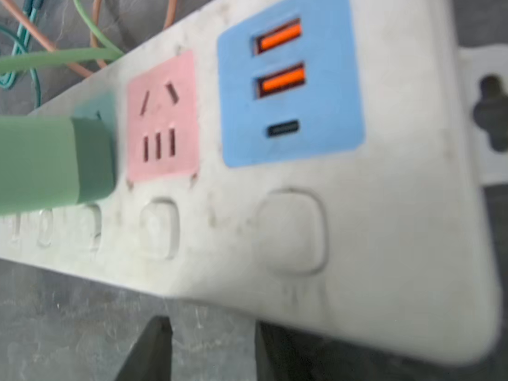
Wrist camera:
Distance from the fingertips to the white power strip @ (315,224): 5.4 cm.
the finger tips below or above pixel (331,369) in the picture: Above.
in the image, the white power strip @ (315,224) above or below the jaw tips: Above.
